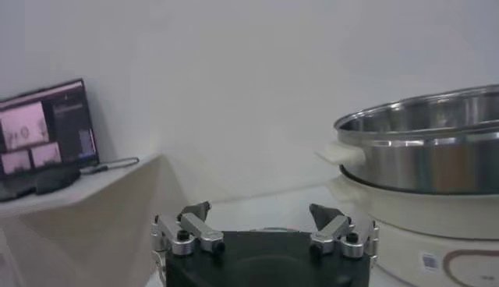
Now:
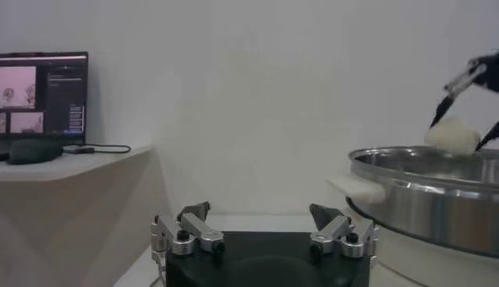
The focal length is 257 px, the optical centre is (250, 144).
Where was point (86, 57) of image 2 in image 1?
[82, 83]
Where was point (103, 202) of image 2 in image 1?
[129, 212]
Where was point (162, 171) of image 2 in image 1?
[175, 174]
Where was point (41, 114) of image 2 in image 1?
[56, 144]
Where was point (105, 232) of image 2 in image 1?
[138, 238]
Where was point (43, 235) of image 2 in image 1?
[85, 251]
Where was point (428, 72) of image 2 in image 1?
[415, 19]
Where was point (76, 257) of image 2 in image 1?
[119, 265]
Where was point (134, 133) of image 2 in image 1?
[142, 144]
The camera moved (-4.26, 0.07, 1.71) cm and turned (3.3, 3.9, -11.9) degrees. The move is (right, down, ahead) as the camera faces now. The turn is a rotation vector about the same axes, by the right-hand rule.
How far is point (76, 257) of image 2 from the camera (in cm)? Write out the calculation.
Match in image 1: (119, 265)
Lens distortion: small
With the camera's turn undone = (119, 265) rotated by (-3.3, -3.9, 11.9) degrees = (67, 255)
Disparity in x = 67 - 76 = -9 px, too small to triangulate
Depth by eye ≈ 78.6 cm
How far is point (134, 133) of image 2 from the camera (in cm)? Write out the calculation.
Match in image 1: (142, 144)
Lens distortion: small
With the camera's turn undone = (142, 144) rotated by (-3.3, -3.9, 11.9) degrees = (122, 134)
Disparity in x = 122 - 134 = -12 px
Pixels from centre = 122 - 250 = -128 px
Depth = (focal length × move right - pixels from centre × move ahead) / disparity = (257 × (-4.26) - (-128) × 1.71) / (-12) = (-1094.82 - (-218.88)) / (-12) = -875.94 / (-12) = 73.0 cm
